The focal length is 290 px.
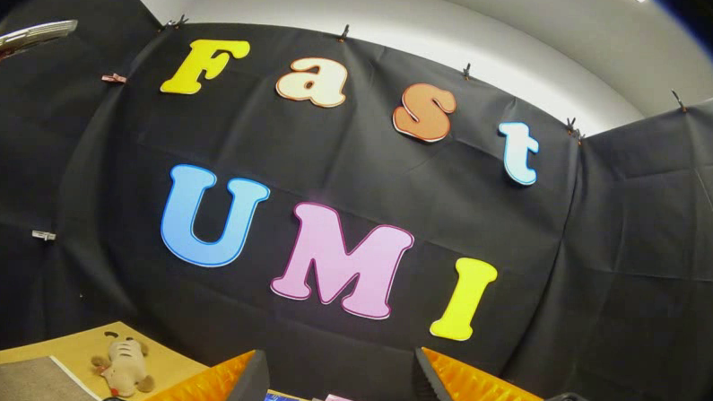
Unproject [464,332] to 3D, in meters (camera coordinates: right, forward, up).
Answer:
(0.350, 0.805, -0.470)

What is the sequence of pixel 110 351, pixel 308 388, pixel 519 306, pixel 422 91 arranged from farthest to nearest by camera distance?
1. pixel 422 91
2. pixel 519 306
3. pixel 308 388
4. pixel 110 351

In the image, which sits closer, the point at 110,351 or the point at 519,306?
the point at 110,351

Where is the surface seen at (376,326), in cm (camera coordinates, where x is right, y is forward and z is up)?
(6.1, 78.9, -41.9)

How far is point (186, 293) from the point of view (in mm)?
776

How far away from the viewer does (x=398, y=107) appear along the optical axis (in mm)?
953

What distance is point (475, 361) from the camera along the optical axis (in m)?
0.783

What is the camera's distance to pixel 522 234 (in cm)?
88.6

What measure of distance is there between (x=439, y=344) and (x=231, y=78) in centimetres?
128.1

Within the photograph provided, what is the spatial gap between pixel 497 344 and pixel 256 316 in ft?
2.626

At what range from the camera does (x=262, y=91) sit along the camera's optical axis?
935 millimetres

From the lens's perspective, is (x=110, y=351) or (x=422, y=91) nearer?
(x=110, y=351)

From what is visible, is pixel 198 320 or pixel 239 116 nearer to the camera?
pixel 198 320

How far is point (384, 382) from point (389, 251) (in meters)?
0.483

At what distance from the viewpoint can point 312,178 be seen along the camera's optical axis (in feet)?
2.872

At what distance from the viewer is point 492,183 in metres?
0.919

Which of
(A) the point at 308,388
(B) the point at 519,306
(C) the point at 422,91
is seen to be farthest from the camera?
(C) the point at 422,91

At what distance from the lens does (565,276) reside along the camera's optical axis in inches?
33.45

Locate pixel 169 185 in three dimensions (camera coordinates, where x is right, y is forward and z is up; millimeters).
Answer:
(-626, 850, 79)

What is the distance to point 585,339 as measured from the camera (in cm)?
69.8

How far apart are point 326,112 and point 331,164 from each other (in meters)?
0.210

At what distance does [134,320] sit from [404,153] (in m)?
1.167

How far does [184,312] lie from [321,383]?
0.512 meters
